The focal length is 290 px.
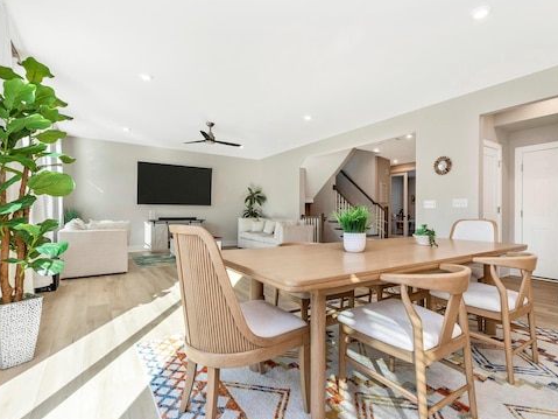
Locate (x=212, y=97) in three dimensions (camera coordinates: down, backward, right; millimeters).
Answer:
(-1620, -4327, -937)

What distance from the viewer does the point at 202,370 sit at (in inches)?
73.4

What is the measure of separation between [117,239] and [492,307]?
482 centimetres

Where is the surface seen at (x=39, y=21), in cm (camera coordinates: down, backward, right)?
(-163, -272, -207)

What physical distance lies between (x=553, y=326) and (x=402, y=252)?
1837mm

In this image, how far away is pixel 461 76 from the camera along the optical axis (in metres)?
3.29

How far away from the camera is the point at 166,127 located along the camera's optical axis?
604cm

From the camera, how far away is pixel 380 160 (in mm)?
8801

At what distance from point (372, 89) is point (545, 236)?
3.40 metres

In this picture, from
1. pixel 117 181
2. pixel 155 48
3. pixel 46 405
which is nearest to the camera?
pixel 46 405

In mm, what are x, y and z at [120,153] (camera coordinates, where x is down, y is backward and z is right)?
(-1342, -7346, -3766)

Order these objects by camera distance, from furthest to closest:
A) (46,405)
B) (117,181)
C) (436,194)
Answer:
1. (117,181)
2. (436,194)
3. (46,405)

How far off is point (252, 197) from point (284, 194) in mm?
1269

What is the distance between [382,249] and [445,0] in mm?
1937

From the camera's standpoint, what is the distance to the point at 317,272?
4.03ft

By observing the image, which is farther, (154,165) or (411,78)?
(154,165)

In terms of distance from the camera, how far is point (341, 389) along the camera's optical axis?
5.22 ft

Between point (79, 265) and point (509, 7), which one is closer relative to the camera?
point (509, 7)

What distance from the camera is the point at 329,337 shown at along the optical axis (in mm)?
2283

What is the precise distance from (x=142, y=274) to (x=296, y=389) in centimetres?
373

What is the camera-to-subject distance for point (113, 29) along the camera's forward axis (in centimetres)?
278

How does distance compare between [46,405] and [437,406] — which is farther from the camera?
[46,405]

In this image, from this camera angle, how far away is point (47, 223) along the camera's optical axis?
81.6 inches
